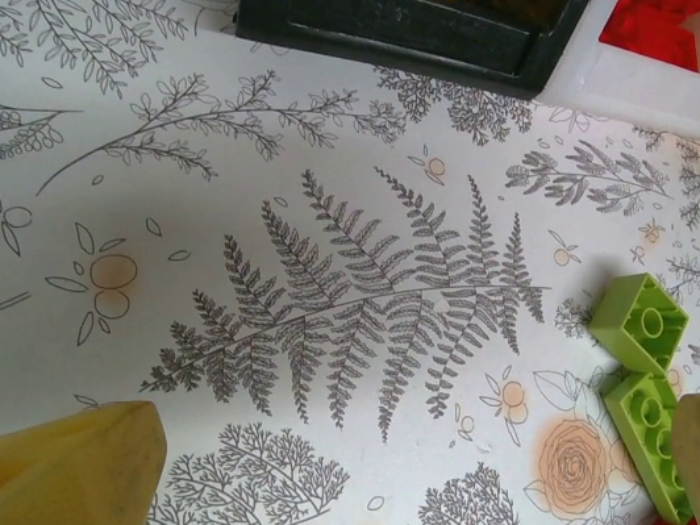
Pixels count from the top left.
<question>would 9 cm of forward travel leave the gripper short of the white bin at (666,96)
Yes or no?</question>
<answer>Yes.</answer>
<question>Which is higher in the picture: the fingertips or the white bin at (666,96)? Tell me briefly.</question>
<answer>The white bin at (666,96) is higher in the picture.</answer>
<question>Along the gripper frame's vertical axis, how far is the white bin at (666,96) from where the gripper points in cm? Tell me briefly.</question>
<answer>2.7 cm up in the tool frame.</answer>
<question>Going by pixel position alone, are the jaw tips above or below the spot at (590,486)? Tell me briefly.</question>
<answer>In the 2D image, the jaw tips are above the spot at (590,486).</answer>
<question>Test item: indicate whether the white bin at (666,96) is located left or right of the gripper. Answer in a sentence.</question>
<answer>For the white bin at (666,96), it's right.</answer>
